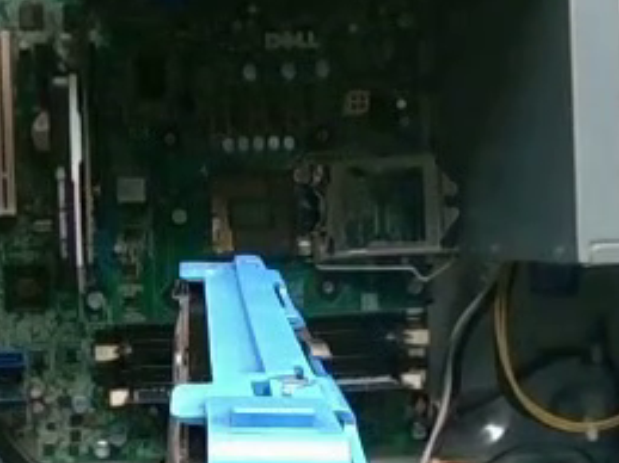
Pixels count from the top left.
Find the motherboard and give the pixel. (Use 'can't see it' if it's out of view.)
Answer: (130,218)
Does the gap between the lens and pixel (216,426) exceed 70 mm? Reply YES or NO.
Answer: YES
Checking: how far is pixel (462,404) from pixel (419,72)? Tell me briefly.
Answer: 168 mm
